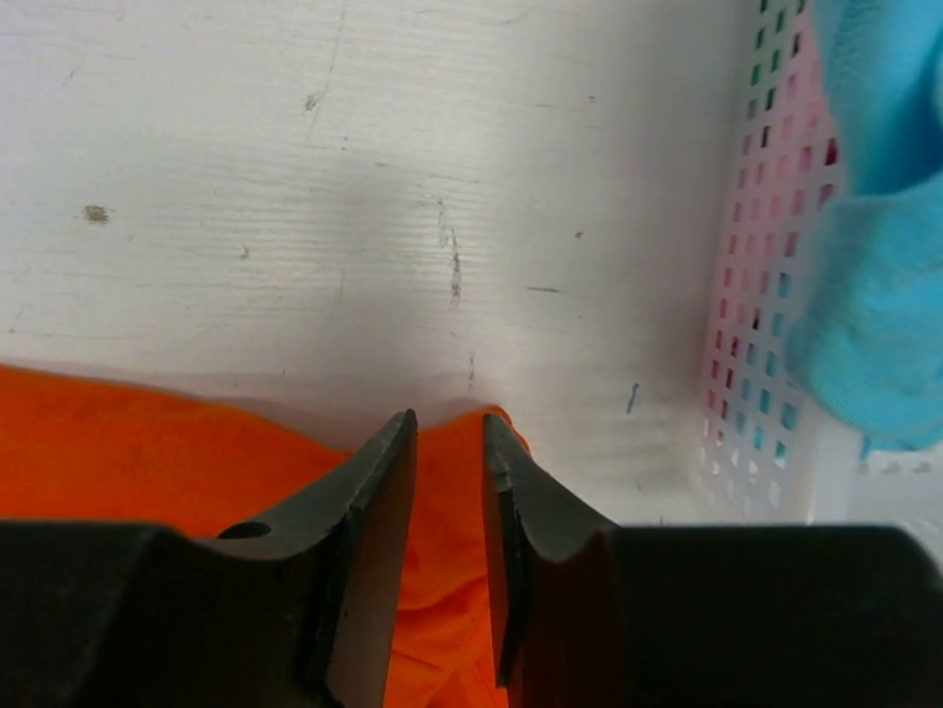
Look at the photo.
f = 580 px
[request] Dragging the cloth at x=90, y=449 to the right in the image: away from the centre or toward the centre?
[reply] toward the centre
[request] Which half of the picture would contain the part of the white lattice basket at x=777, y=460, right or left, after a flip that keeps the top and bottom edges where they are?
[reply] left
[request] If this image were projected onto a see-through screen, is the cloth at x=90, y=449 on the right or left for viewers on the projector's side?
[reply] left
[request] Should a person facing the camera turn left to look at the white lattice basket at x=777, y=460?
[reply] yes
